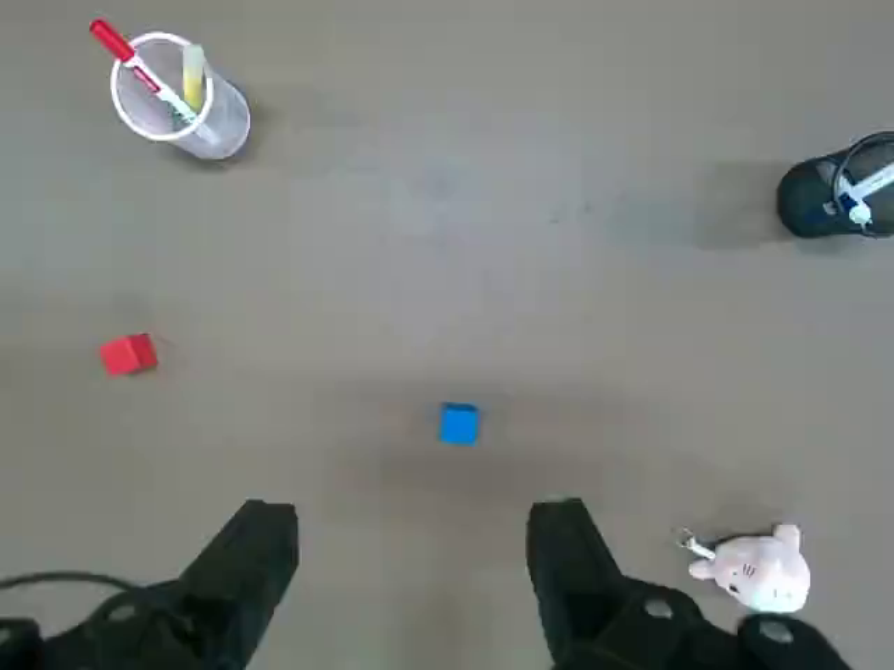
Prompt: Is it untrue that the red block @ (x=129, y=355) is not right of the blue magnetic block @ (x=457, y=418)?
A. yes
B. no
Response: B. no

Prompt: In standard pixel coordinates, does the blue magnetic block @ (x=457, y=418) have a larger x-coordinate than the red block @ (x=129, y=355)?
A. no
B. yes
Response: B. yes

